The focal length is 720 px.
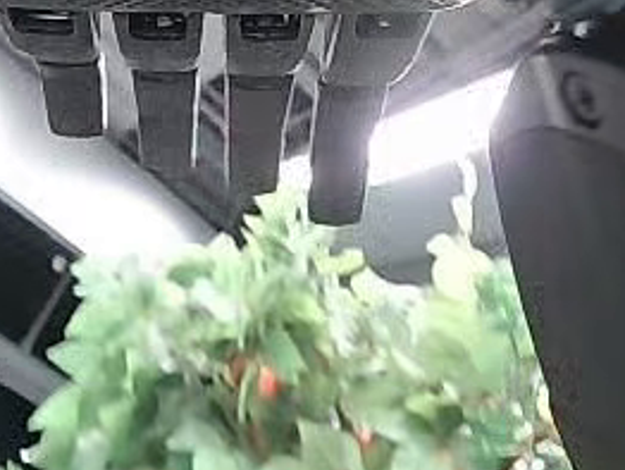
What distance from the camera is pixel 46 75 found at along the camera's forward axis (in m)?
0.15

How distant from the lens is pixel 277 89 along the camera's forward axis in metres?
0.15

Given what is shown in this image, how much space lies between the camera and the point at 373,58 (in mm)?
133

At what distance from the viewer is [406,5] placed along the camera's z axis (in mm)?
79

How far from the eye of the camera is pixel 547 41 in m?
0.08

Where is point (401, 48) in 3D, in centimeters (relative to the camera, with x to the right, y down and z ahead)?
(1.5, -3.2, 12.9)

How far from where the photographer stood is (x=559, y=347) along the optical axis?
0.10 meters

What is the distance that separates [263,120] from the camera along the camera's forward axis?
0.16 meters

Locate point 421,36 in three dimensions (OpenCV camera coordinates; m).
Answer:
(0.017, -0.032, 0.122)

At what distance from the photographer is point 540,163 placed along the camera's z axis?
0.269ft

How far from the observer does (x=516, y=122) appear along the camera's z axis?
0.08 meters

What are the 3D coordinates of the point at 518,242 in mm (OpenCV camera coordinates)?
(24, 1, 91)
